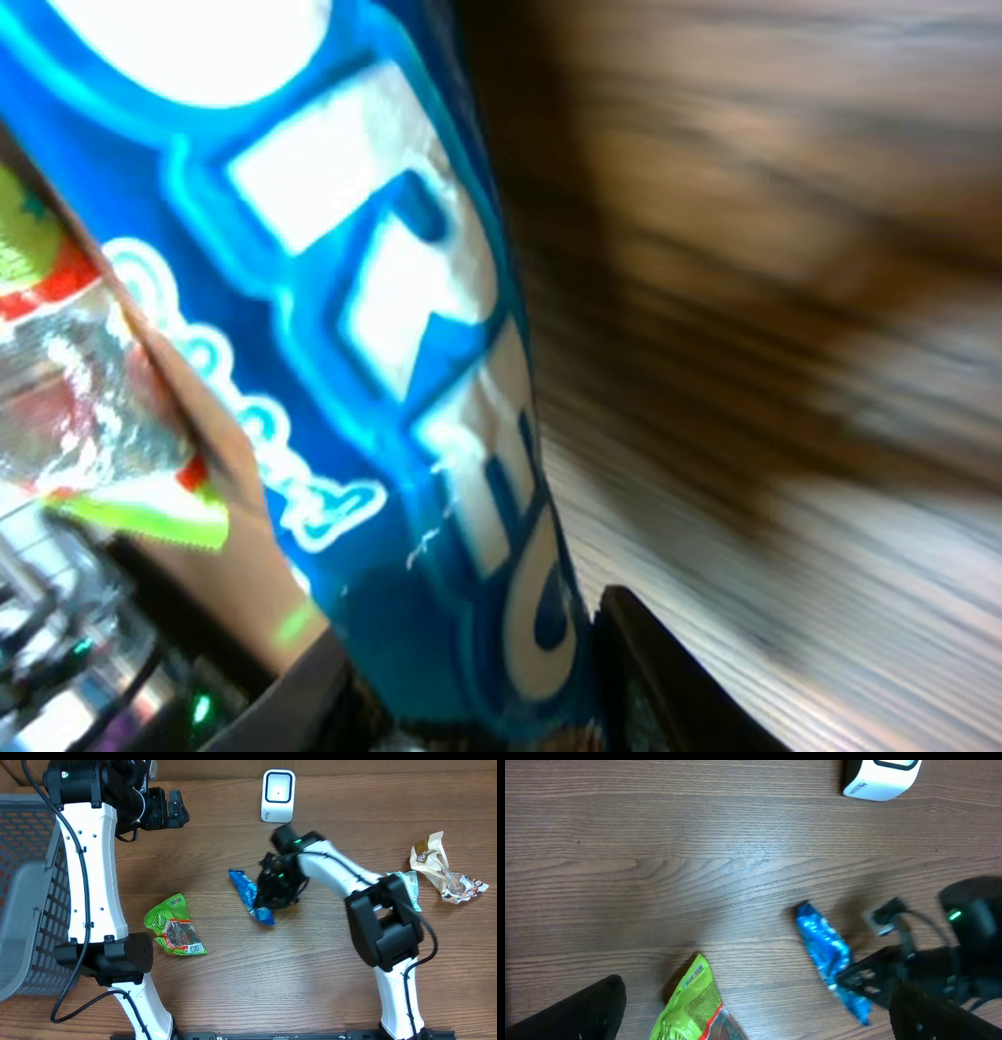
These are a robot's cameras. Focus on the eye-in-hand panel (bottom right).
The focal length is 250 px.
> To aim at the scanner at <881, 776>, where should the TCP go, across and up or down (meters)? A rough figure will do. Number only. Count right and down as positive.
[0.17, -0.07]
> Measure the gap from the fingertips to the blue packet at <831, 958>. I need it in meters. A rough figure will do. Number only.
0.30
> What about the green packet at <695, 1010>, within 0.1 m of the jaw tips? Answer yes or no.
No
> In the direction the gripper is pointing, how far off is the scanner at <881, 776> (meters)? A rough figure will do. Number only.
0.31
